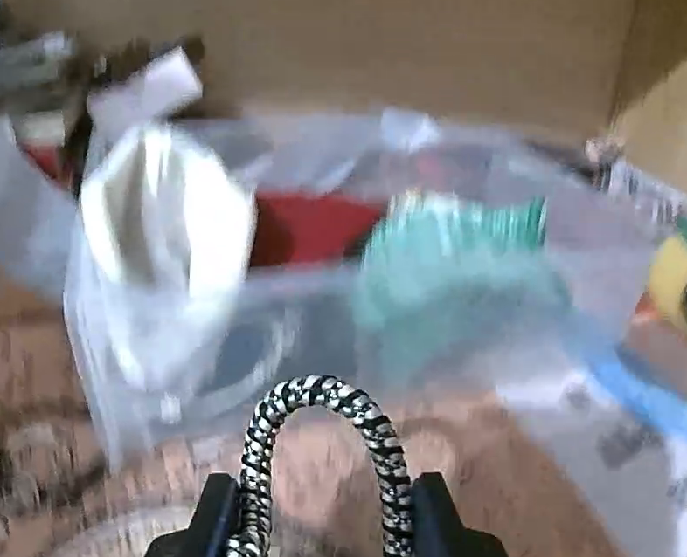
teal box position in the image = can't see any teal box
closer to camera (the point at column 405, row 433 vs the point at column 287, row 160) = point at column 405, row 433
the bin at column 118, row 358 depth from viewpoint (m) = 0.15
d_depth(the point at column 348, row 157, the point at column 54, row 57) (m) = 0.09
